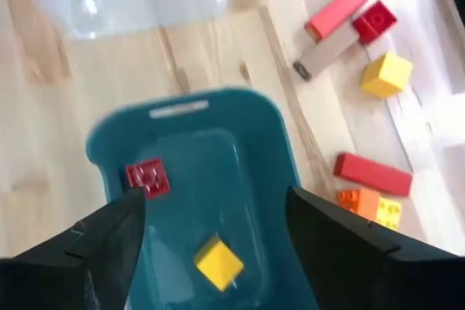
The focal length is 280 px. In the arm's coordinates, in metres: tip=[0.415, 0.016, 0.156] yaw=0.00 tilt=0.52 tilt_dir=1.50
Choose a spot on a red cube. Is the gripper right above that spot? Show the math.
Red cube: at (148, 177)
Where the gripper would land: (198, 199)
Gap right in the picture: about -0.046 m
Gap up in the picture: about 0.019 m
Picture right, in the arm's axes = (cos(yaw), sin(yaw)) = (cos(0.00), sin(0.00)) = (1.000, 0.000)
Picture up, in the arm's axes = (-sin(yaw), cos(yaw)) = (0.000, 1.000)
Move = gap right * picture right + gap up * picture up = -0.046 * (1.000, 0.000) + 0.019 * (0.000, 1.000) = (-0.046, 0.019) m
Goal = tip + move = (0.415, 0.016) + (-0.046, 0.019) = (0.369, 0.035) m
Distance to move = sqrt((-0.046)^2 + 0.019^2) = 0.050 m
Lined up (within 0.02 m)? 0.050 >= 0.02, so no
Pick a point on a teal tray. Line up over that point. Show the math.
Teal tray: at (106, 142)
Where the gripper would land: (198, 199)
Gap right in the picture: about -0.073 m
Gap up in the picture: about 0.042 m
Picture right, in the arm's axes = (cos(yaw), sin(yaw)) = (cos(0.00), sin(0.00)) = (1.000, 0.000)
Picture up, in the arm's axes = (-sin(yaw), cos(yaw)) = (0.000, 1.000)
Move = gap right * picture right + gap up * picture up = -0.073 * (1.000, 0.000) + 0.042 * (0.000, 1.000) = (-0.073, 0.042) m
Goal = tip + move = (0.415, 0.016) + (-0.073, 0.042) = (0.342, 0.058) m
Distance to move = sqrt((-0.073)^2 + 0.042^2) = 0.084 m
Lined up before moving (within 0.02 m)? 0.084 >= 0.02, so no
